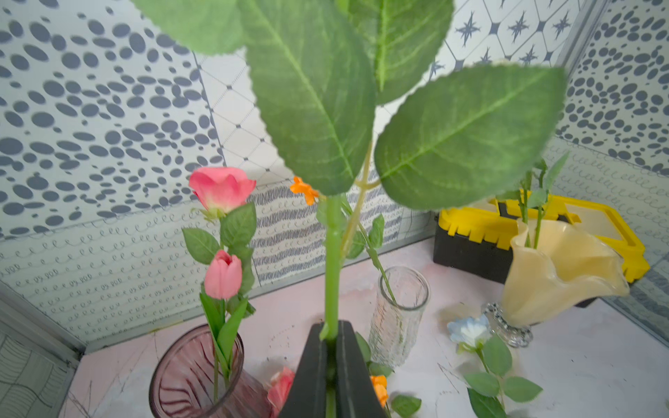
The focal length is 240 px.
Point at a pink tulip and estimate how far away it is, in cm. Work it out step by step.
Pixel: (224, 272)
Endpoints: (207, 269), (240, 284)
Apparent span = sqrt((240 - 207)**2 + (284 - 269)**2) = 36 px
Actual span ~ 3.7 cm
Distance from the camera = focal length * actual span / apparent span = 240 * 3.7 / 36 = 24.7 cm
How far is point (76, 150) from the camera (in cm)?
32.9
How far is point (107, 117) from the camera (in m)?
0.323
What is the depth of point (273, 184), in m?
0.468
